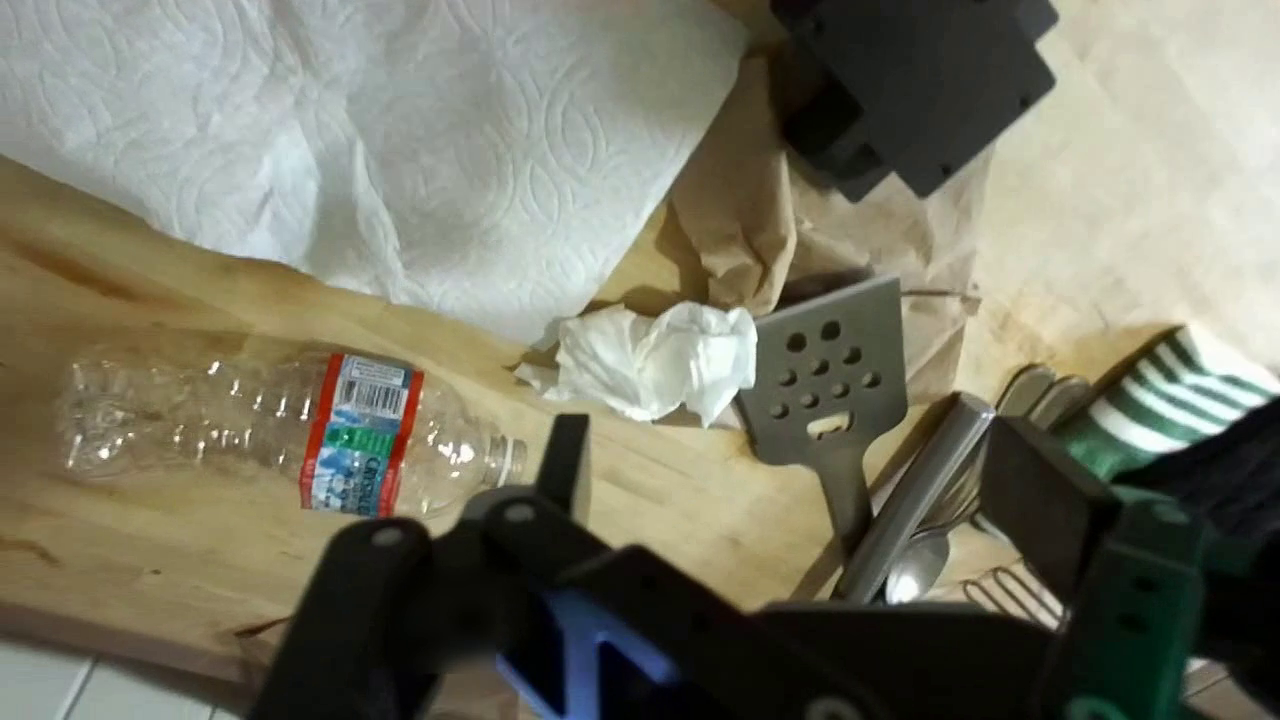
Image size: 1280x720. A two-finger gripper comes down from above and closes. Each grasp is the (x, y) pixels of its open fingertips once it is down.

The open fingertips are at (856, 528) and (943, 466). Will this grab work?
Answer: No

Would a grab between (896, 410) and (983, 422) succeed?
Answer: No

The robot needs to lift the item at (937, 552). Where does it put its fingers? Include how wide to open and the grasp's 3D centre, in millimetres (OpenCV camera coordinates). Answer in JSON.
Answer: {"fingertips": [[849, 523], [971, 519]], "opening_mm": 82, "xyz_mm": [168, 100, 461]}

